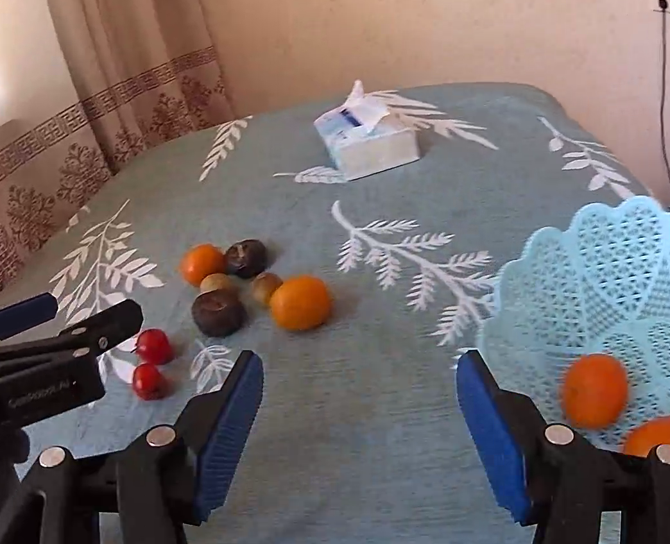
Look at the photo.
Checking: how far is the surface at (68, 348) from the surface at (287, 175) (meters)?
My estimate is 0.374m.
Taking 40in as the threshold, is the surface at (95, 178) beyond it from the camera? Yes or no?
no
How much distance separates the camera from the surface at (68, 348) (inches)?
5.4in.
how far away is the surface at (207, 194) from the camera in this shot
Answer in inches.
19.3in, roughly.
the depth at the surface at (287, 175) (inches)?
18.7in.
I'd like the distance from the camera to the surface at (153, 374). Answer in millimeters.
That's 252mm.
